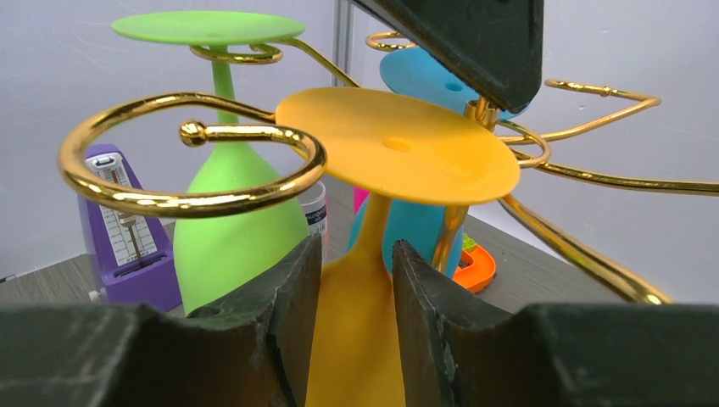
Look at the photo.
Query: Q: how far are the fingertips from the purple metronome at (x=128, y=243)? A rough figure will do. Reply in plain English.
Result: Looks like 0.37 metres.
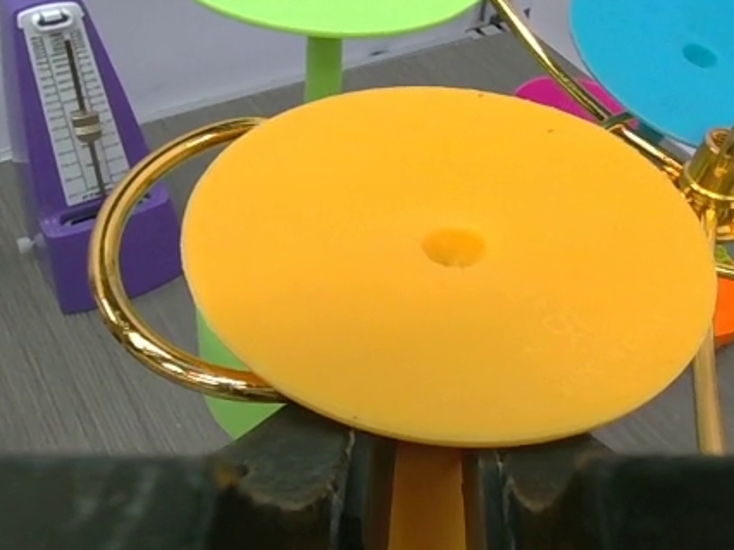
Query: Q: how far are the fingertips from the purple metronome at (x=76, y=135)? A rough figure will do. Reply in plain English.
Result: Looks like 0.37 metres.
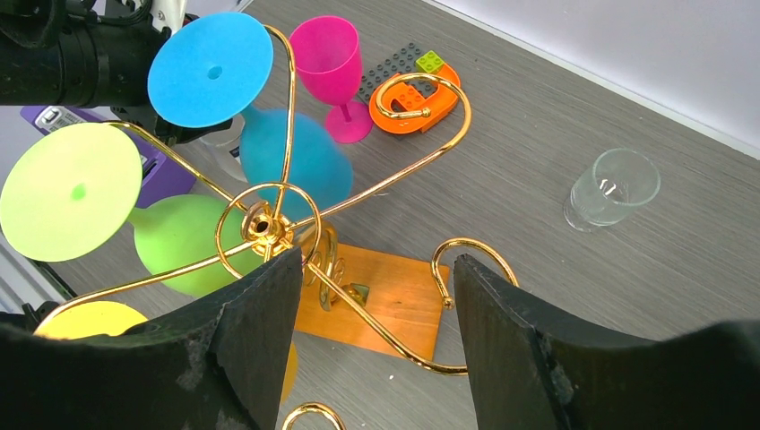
Query: Q: how far are the fingertips from the wooden block at (x=404, y=305)? A rough figure will do. Reply in plain English.
Result: Looks like 0.34 metres.
